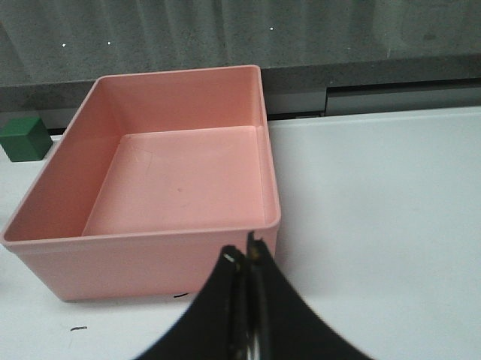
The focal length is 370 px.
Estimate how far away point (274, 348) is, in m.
0.064
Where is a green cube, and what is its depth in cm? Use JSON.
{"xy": [25, 140], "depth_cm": 54.3}
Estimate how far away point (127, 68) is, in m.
0.581
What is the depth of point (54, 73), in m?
0.584
